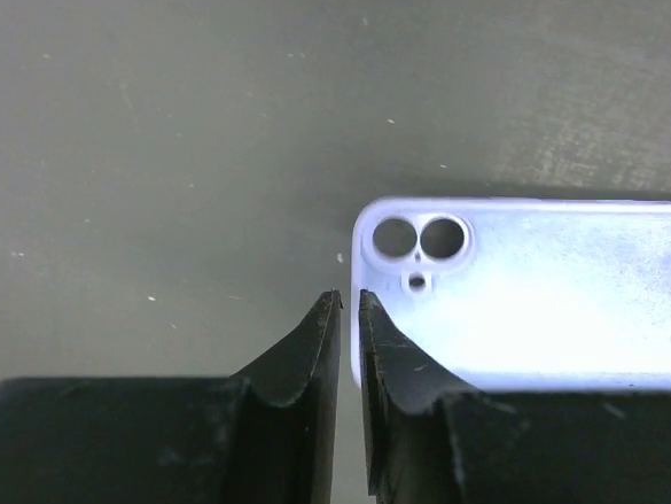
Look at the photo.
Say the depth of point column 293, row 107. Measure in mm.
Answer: ~190 mm
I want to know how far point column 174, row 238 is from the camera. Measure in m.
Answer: ~0.22 m
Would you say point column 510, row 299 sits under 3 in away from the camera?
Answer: No
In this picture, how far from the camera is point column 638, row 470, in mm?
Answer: ~29 mm
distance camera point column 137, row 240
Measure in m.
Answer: ~0.23 m
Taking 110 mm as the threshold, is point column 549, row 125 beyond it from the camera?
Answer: Yes
